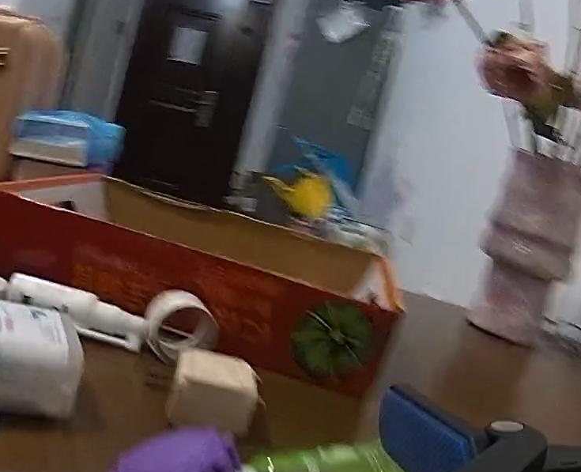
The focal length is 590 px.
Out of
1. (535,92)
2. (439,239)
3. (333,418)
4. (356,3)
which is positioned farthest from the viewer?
(356,3)

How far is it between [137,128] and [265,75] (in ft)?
3.905

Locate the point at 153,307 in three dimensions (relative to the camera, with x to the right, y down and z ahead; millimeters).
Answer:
(-89, 47, 377)

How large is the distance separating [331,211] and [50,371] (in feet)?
7.978

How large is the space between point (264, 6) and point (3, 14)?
4382 mm

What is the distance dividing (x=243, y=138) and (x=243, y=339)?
4.623m

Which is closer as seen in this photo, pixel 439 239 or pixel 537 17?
pixel 537 17

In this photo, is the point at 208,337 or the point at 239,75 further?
the point at 239,75

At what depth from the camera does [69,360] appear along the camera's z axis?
10.18 inches

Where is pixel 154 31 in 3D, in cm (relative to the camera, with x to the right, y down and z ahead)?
(-112.2, -176.9, 474.5)

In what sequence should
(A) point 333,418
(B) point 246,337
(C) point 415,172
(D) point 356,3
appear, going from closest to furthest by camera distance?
(A) point 333,418 < (B) point 246,337 < (C) point 415,172 < (D) point 356,3

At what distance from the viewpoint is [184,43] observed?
477.7 centimetres

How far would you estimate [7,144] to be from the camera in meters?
0.669

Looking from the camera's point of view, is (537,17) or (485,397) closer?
(485,397)

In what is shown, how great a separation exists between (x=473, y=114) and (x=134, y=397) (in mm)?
1608

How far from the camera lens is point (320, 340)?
0.405 metres

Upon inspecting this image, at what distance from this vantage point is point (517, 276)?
2.341 ft

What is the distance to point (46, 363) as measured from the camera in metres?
0.251

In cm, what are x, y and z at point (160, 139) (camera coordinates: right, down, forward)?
(-109.2, -82.8, 489.2)

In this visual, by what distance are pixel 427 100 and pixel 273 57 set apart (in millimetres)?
2824

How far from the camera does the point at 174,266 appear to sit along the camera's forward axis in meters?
0.407

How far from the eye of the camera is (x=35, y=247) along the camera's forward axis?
0.417 meters

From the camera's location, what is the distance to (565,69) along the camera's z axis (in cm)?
112.9
